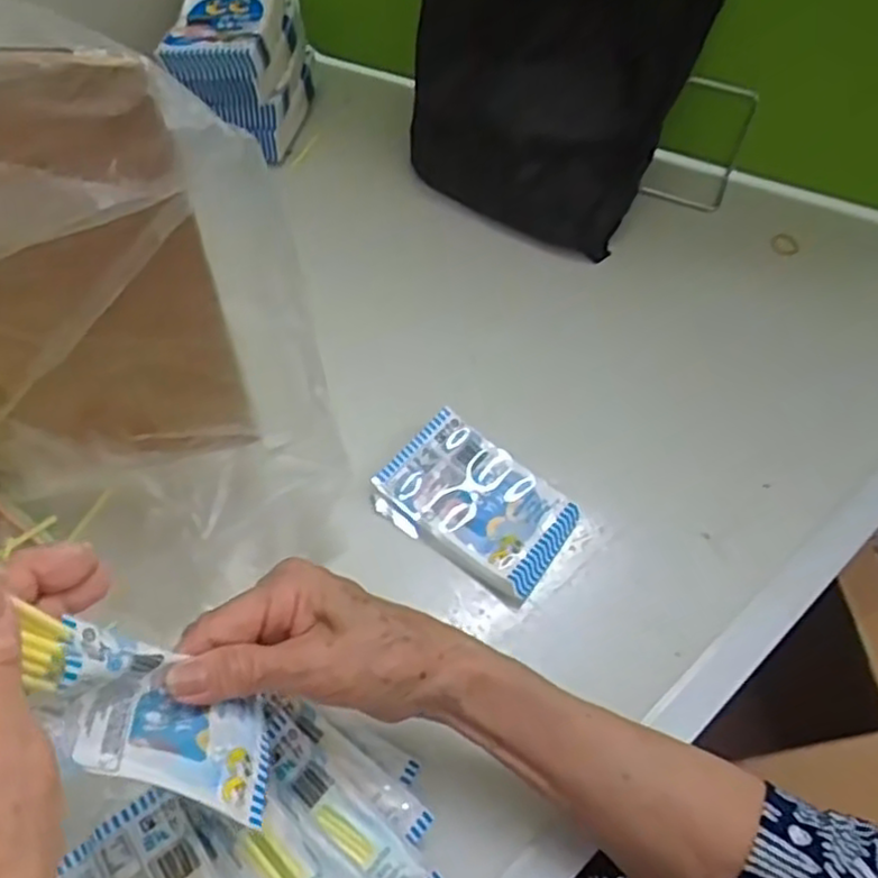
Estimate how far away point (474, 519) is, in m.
0.459
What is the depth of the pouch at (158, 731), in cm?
29.5
